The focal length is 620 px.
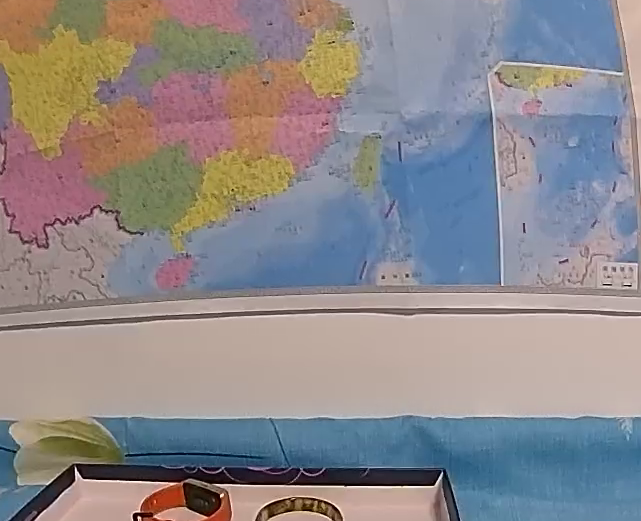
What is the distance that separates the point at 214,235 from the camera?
20.48 inches

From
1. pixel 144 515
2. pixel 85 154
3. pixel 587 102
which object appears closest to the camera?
pixel 144 515

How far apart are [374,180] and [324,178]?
0.041 metres

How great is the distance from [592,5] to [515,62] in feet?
0.335

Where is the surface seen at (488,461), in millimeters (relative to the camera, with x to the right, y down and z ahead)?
(145, 160, 482)

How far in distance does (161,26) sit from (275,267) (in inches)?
9.44

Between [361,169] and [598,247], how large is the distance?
212 millimetres

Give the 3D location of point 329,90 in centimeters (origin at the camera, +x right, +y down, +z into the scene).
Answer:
(1.1, -14.3, 50.3)

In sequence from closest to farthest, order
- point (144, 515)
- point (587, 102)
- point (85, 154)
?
point (144, 515) < point (587, 102) < point (85, 154)

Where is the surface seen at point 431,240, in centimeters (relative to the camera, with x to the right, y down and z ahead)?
(9.2, -1.9, 50.7)

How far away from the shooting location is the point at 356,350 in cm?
51.7

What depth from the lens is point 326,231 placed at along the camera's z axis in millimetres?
513

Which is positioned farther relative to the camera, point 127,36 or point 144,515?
point 127,36

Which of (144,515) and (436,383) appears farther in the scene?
(436,383)

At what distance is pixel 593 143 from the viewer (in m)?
0.491

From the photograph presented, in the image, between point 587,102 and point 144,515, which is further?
point 587,102

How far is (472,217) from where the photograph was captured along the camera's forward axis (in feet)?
1.650

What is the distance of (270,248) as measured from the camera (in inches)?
20.38

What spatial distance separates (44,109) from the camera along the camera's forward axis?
0.525 m

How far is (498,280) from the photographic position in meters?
0.505

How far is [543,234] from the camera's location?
49.9 cm

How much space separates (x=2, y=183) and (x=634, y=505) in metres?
0.624

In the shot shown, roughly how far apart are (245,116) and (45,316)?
262 millimetres
